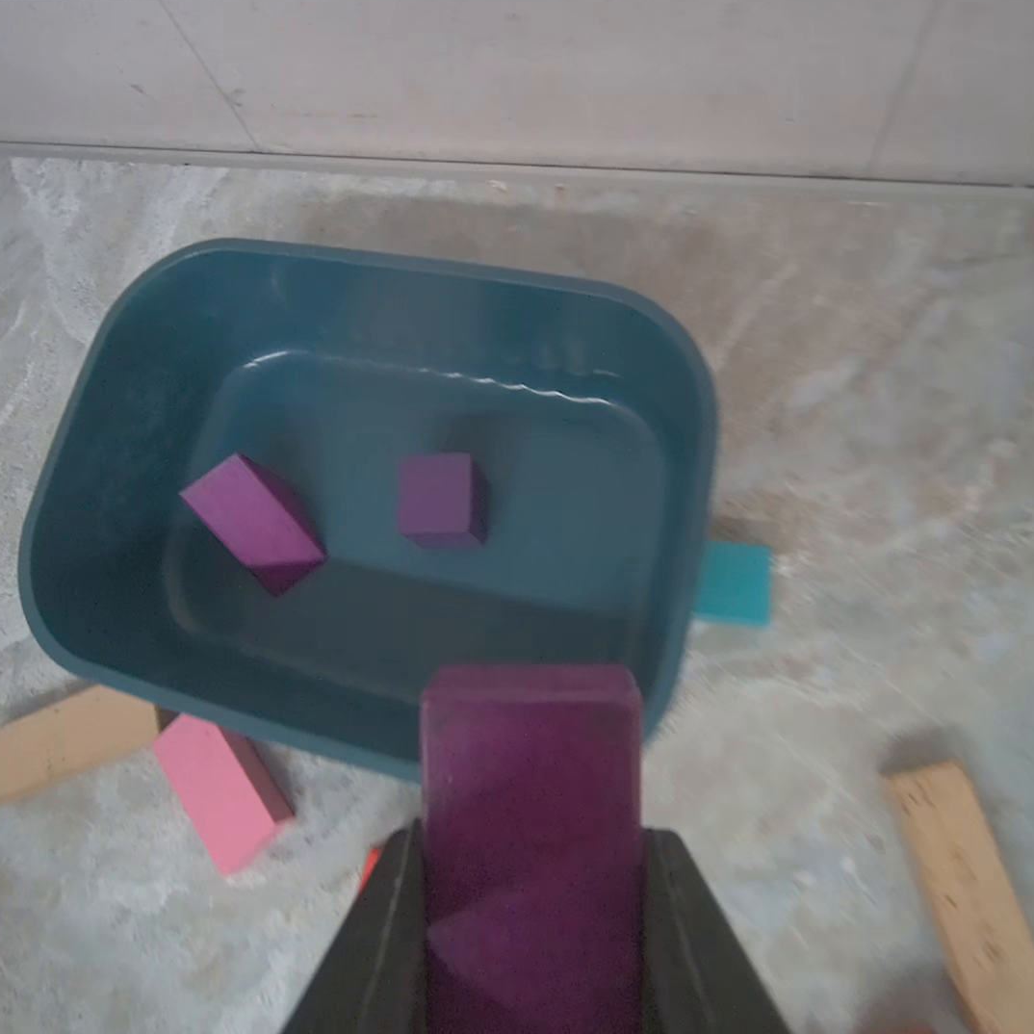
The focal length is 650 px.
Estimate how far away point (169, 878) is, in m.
0.270
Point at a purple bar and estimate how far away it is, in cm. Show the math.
Position in the image: (527, 731)
Endpoints: (425, 851), (641, 848)
Size in pixels = sqrt((641 - 425)^2 + (851 - 848)^2) = 216 px
Physical size ≈ 2.6 cm
Depth = focal length * physical size / size in pixels = 650 * 2.6 / 216 = 7.8 cm
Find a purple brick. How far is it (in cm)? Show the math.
Position in the image: (238, 498)
Endpoints: (214, 468), (306, 573)
Size in pixels = sqrt((306 - 214)^2 + (573 - 468)^2) = 140 px
Physical size ≈ 5.7 cm
Depth = focal length * physical size / size in pixels = 650 * 5.7 / 140 = 26.5 cm
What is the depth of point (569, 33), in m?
0.273
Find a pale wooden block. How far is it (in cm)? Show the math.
Position in the image: (995, 964)
Endpoints: (935, 920), (1013, 890)
Size in pixels = sqrt((1013 - 935)^2 + (920 - 890)^2) = 84 px
Physical size ≈ 2.6 cm
Depth = focal length * physical size / size in pixels = 650 * 2.6 / 84 = 20.1 cm
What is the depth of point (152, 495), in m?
0.293
